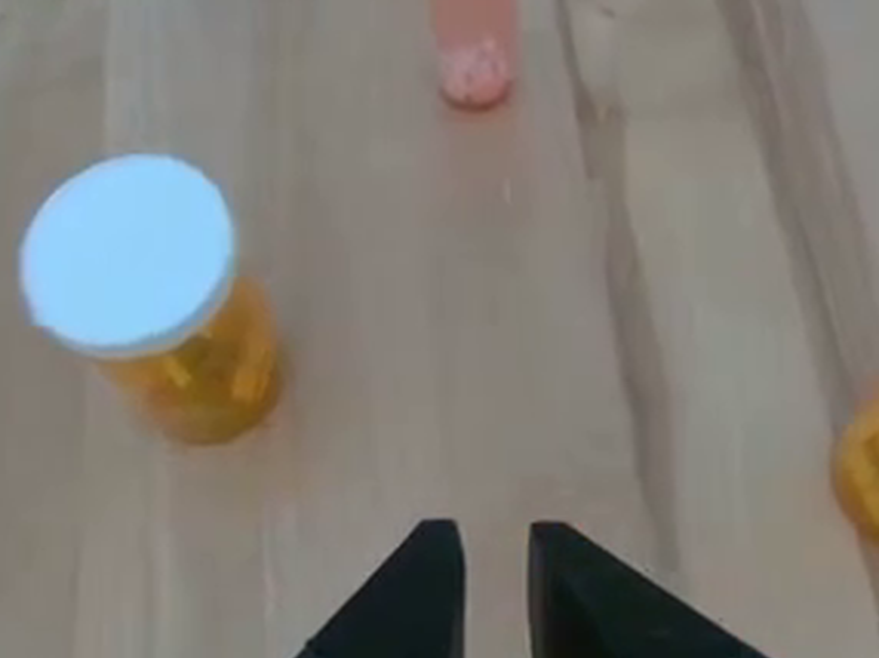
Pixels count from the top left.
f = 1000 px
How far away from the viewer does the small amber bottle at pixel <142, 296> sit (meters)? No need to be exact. Looks like 0.20 meters.
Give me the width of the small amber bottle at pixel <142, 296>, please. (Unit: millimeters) Around 37 millimeters across.
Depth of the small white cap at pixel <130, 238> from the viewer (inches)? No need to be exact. It's about 8 inches away.
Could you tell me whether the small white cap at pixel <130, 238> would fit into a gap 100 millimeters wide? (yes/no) yes
